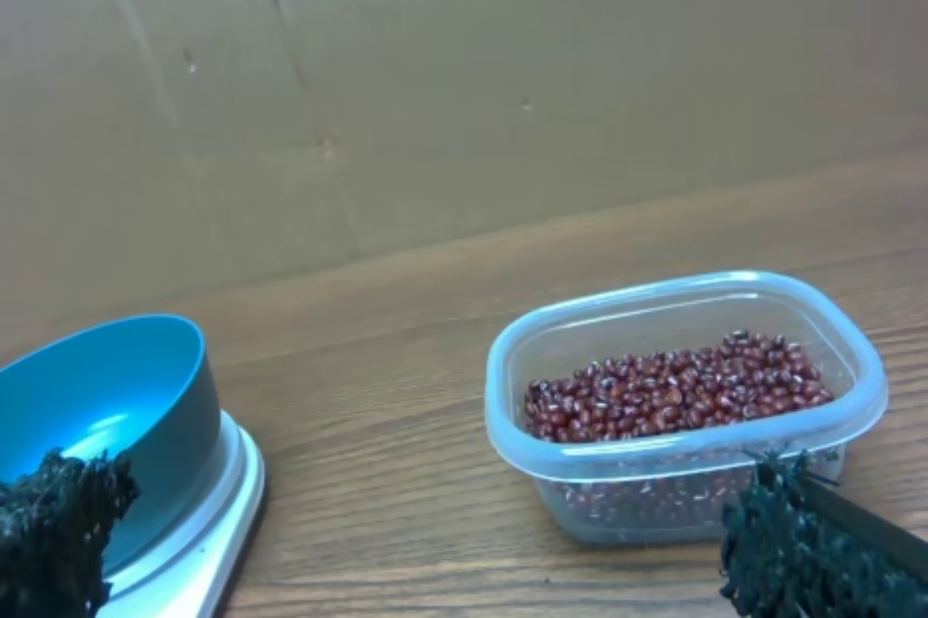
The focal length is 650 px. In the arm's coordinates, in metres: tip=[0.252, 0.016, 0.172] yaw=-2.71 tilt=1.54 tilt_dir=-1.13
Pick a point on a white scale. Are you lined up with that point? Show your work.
White scale: pixel (169, 581)
Spot straight below the gripper: below the picture
Error right in the picture ≈ -0.174 m
Error up in the picture ≈ 0.136 m
Picture right, in the arm's axes = (cos(yaw), sin(yaw)) = (cos(-2.71), sin(-2.71)) = (-0.908, -0.418)
Picture up, in the arm's axes = (-sin(yaw), cos(yaw)) = (0.418, -0.908)
Move = error right · picture right + error up · picture up = -0.174 · (-0.908, -0.418) + 0.136 · (0.418, -0.908) = (0.215, -0.051) m
Goal = tip + move = (0.252, 0.016) + (0.215, -0.051) = (0.467, -0.035) m
Distance to move = √(0.215² + (-0.051)²) = 0.221 m
Lined up (within 0.02 m)? 0.221 ≥ 0.02, so no
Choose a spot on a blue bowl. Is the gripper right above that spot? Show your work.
Blue bowl: pixel (112, 390)
Spot straight below the gripper: below the picture
Error right in the picture ≈ -0.243 m
Error up in the picture ≈ 0.253 m
Picture right, in the arm's axes = (cos(yaw), sin(yaw)) = (cos(-2.71), sin(-2.71)) = (-0.908, -0.418)
Picture up, in the arm's axes = (-sin(yaw), cos(yaw)) = (0.418, -0.908)
Move = error right · picture right + error up · picture up = -0.243 · (-0.908, -0.418) + 0.253 · (0.418, -0.908) = (0.326, -0.128) m
Goal = tip + move = (0.252, 0.016) + (0.326, -0.128) = (0.578, -0.112) m
Distance to move = √(0.326² + (-0.128)²) = 0.350 m
Lined up (within 0.02 m)? 0.350 ≥ 0.02, so no
